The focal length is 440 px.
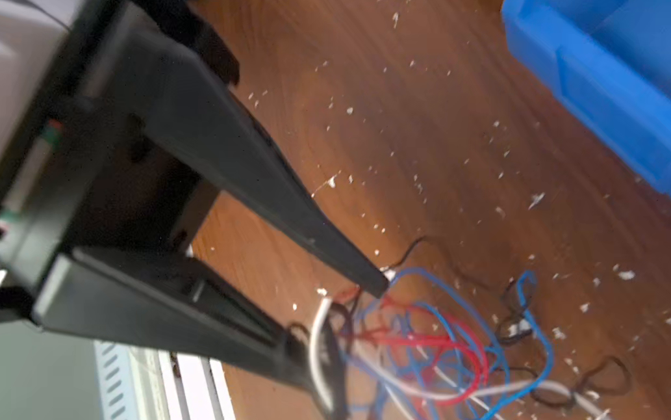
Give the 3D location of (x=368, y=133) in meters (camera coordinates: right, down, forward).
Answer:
(0.024, -0.050, 0.324)

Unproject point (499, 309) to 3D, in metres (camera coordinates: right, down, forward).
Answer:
(0.091, 0.052, 0.242)

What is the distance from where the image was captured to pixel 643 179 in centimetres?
23.7

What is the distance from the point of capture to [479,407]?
0.227m

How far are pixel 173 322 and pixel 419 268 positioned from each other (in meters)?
0.186

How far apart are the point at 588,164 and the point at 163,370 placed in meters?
0.320

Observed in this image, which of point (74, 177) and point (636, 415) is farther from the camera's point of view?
point (636, 415)

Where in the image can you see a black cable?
[337, 407]

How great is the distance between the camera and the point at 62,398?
1.211ft

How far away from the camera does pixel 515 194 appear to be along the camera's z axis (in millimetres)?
262

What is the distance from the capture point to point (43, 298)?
104 millimetres

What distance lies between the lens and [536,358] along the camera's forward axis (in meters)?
0.225

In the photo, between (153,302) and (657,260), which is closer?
(153,302)

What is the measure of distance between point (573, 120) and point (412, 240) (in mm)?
111

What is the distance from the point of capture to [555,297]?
0.233 metres

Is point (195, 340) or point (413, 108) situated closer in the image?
point (195, 340)

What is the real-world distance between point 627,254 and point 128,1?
24.1 cm

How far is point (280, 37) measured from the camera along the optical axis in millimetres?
403
